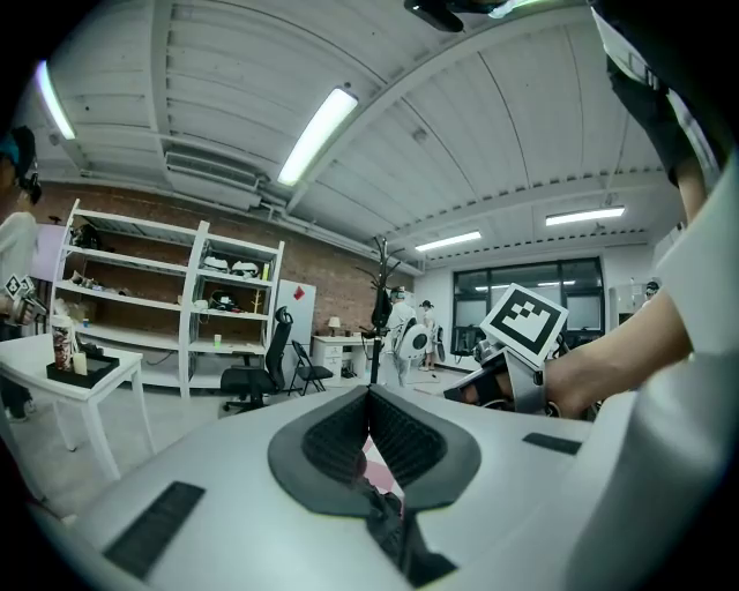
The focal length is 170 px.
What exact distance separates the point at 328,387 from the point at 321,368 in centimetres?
61.8

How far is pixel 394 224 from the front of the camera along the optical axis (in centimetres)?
308.3

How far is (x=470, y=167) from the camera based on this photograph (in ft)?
5.20

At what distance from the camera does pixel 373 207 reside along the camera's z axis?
103.11 inches

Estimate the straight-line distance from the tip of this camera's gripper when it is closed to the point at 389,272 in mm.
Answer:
1206

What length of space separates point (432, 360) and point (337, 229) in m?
3.84

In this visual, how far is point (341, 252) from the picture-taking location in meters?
3.40

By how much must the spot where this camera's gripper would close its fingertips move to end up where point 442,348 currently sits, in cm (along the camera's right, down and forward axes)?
(188.7, 122.6, 409.4)

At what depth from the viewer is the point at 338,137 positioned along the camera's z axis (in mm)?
1255

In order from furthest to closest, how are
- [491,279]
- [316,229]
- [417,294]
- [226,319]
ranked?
[417,294] > [491,279] > [316,229] > [226,319]

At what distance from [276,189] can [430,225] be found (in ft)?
8.13

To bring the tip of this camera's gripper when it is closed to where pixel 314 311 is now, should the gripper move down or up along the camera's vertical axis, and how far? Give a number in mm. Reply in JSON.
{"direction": "down", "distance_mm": 173}

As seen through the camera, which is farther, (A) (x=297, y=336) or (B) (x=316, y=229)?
(B) (x=316, y=229)

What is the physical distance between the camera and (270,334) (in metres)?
1.94

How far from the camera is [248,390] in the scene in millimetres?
1243

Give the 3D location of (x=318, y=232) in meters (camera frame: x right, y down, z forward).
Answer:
(-0.857, -1.111, 2.775)

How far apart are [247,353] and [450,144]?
121.50 inches

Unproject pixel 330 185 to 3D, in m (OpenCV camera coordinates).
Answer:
(-0.530, -1.574, 2.148)

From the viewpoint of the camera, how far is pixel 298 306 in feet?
7.39

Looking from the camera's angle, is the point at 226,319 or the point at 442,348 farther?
the point at 442,348

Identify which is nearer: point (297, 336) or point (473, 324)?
point (297, 336)

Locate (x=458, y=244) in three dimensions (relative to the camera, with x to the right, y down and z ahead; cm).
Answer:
(200.4, -121.3, 355.2)

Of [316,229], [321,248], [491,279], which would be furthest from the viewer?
[491,279]

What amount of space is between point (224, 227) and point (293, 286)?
4.900 feet

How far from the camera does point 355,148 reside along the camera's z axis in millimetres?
1546

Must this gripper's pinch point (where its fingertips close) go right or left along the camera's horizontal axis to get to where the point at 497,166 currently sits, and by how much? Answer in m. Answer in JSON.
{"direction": "right", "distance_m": 1.461}

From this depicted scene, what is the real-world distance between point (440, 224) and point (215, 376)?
3921 millimetres
